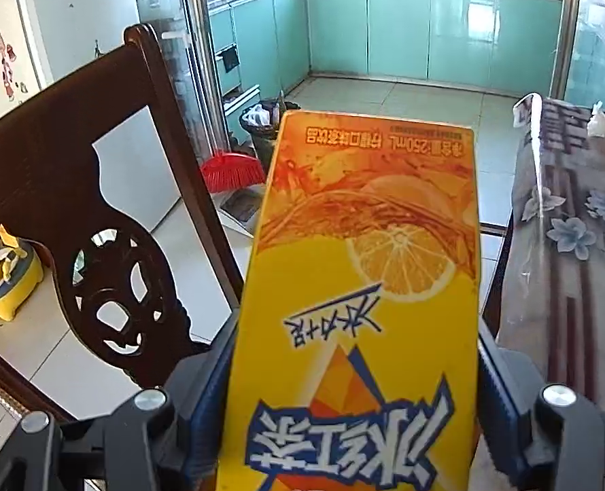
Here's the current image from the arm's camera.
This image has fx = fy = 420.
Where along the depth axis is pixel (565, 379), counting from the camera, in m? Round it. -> About 0.26 metres.
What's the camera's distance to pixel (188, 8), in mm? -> Around 1285 millimetres.
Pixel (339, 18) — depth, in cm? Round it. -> Estimated at 245 centimetres.
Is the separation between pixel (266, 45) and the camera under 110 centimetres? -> nope
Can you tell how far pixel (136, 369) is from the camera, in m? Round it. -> Looks like 0.48 metres.
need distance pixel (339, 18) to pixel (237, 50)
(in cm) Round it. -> My estimate is 90 centimetres.
